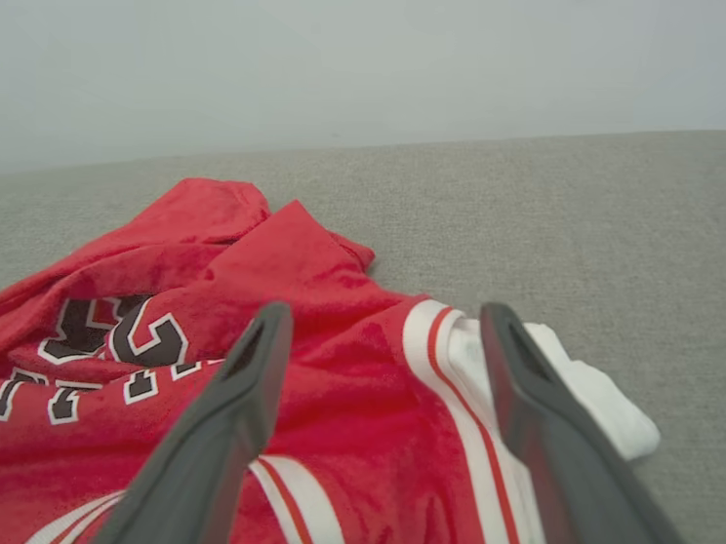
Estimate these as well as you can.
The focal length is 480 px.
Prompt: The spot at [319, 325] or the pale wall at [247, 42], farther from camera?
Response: The pale wall at [247, 42].

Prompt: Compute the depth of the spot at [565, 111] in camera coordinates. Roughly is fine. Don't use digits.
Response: Fifty-three centimetres.

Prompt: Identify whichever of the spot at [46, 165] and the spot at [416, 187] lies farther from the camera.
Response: The spot at [46, 165].

